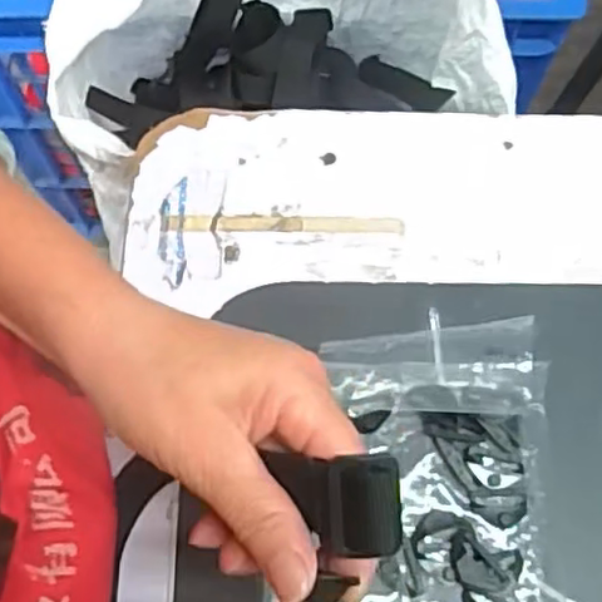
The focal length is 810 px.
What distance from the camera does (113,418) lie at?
278 mm

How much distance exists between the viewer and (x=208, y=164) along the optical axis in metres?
0.457

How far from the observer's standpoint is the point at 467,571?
38.2 cm

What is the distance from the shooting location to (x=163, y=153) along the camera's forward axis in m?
0.461

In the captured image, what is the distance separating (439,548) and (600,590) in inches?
2.99

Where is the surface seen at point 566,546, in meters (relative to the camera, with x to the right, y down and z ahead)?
(0.124, 0.114, 0.390)

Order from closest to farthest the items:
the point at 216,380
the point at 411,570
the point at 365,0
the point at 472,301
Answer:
1. the point at 216,380
2. the point at 411,570
3. the point at 472,301
4. the point at 365,0

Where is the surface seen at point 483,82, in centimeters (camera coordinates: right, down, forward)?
(12.9, -15.5, 56.2)

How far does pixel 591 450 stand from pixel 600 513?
30 millimetres

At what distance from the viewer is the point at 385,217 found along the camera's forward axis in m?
0.448

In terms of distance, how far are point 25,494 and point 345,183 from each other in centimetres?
23.2

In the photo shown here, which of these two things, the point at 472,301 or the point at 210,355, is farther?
the point at 472,301

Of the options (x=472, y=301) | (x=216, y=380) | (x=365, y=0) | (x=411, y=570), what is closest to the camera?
(x=216, y=380)

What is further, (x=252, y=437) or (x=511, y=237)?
(x=511, y=237)

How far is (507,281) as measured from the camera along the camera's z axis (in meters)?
0.437

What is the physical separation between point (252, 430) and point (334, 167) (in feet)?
0.716

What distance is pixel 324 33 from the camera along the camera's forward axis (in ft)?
2.173

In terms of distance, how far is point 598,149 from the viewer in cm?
46.5

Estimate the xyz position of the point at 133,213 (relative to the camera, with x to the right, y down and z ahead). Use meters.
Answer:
(-0.093, -0.049, 0.451)

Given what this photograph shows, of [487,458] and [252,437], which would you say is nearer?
[252,437]

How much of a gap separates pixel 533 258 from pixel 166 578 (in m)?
0.248

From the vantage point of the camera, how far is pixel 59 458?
35.3 cm
